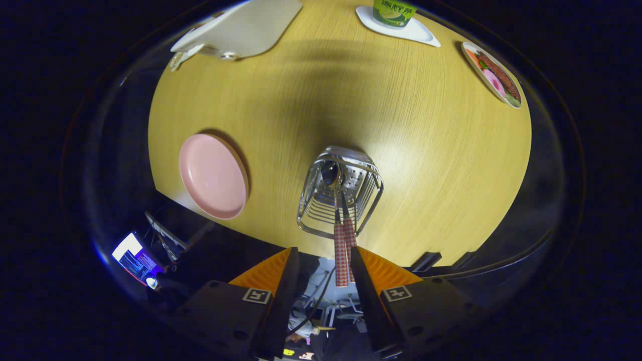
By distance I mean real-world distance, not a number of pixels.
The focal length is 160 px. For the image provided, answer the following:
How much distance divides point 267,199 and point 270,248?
18.7 centimetres

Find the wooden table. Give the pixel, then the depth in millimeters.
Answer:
(412, 150), 211 millimeters

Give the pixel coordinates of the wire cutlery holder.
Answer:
(340, 193)

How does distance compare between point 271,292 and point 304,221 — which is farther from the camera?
point 304,221

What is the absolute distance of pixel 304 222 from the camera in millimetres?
309

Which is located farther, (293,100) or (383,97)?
(293,100)

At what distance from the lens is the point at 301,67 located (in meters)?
0.18

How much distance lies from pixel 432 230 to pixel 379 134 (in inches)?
9.50

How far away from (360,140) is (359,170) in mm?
50

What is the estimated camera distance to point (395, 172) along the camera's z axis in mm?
232

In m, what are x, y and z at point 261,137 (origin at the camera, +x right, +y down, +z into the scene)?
(-0.105, -0.093, 0.244)

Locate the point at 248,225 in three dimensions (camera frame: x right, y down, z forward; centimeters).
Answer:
(-17.9, 10.3, 34.4)

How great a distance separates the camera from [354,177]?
0.787 feet

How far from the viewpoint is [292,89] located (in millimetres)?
201

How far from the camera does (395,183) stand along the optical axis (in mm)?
240

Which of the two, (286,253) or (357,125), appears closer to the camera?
(286,253)

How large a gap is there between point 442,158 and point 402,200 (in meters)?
0.10

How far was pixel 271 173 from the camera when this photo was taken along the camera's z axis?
0.887ft

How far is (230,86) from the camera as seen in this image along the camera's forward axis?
0.21m

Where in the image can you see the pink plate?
(213, 175)
